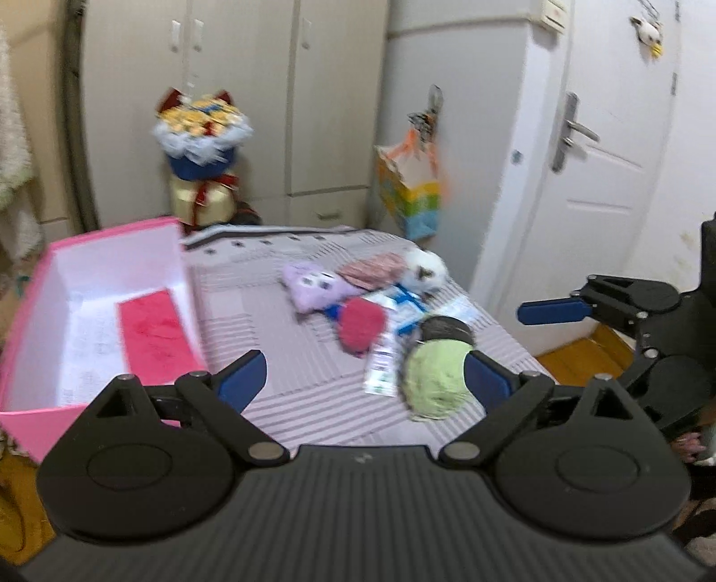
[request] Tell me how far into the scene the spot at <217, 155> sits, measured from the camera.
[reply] 76.0 cm
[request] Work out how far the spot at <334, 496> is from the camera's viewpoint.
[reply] 4.7 cm
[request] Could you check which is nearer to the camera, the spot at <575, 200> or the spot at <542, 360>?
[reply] the spot at <575, 200>
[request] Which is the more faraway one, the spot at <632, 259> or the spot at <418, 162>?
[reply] the spot at <632, 259>
